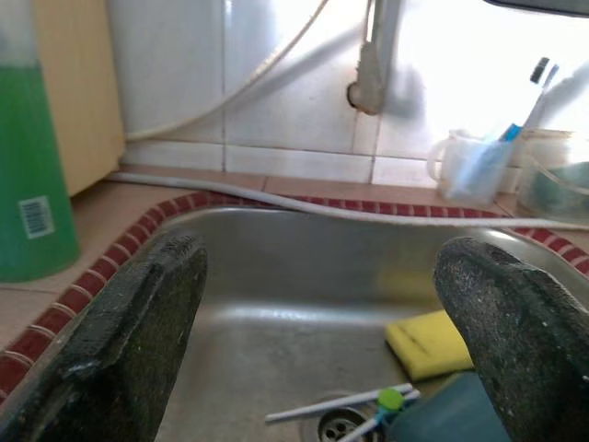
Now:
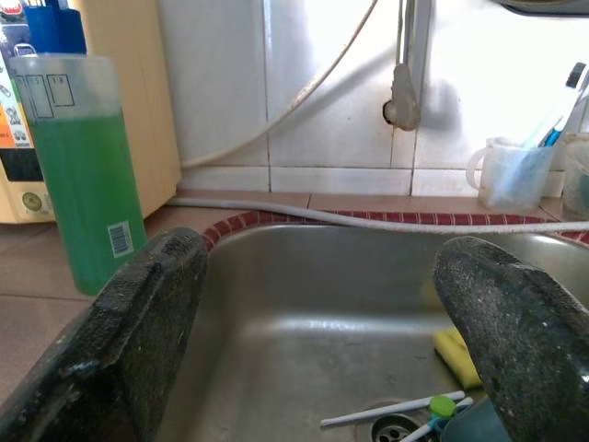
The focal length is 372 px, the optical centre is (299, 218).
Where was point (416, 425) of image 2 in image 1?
[363, 419]
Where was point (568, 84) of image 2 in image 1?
[532, 78]
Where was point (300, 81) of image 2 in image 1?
[261, 51]
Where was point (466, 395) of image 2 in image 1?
[413, 388]
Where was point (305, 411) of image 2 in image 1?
[250, 405]
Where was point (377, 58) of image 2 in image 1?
[343, 35]
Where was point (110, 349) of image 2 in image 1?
on the gripper
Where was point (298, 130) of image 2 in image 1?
[256, 106]
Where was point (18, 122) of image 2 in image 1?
out of view
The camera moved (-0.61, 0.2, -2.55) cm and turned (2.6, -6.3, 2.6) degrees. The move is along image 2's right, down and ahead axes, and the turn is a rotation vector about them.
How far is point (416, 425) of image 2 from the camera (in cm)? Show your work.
Match in image 1: (363, 419)
Lens distortion: small
Without the rotation = (363, 419) rotated by (-2.6, 6.3, -2.6) degrees = (418, 443)
Disparity in y = 443 - 425 = 18 px
Pixels from centre = 443 - 218 = 225 px
Depth = (focal length * move down - pixels from centre * move ahead) / disparity = (372 * 0.2 - 225 * (-2.55)) / 18 = (74.4 - (-573.75)) / 18 = 648.15 / 18 = 36.0 cm
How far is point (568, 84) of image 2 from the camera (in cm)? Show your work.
Match in image 1: (532, 78)
Lens distortion: small
Without the rotation = (532, 78) rotated by (-2.6, 6.3, -2.6) degrees = (582, 75)
Disparity in x = 582 - 568 = 14 px
Pixels from centre = 582 - 299 = 283 px
Depth = (focal length * move right - pixels from centre * move ahead) / disparity = (372 * (-0.61) - 283 * (-2.55)) / 14 = (-226.92 - (-721.65)) / 14 = 494.73 / 14 = 35.3 cm
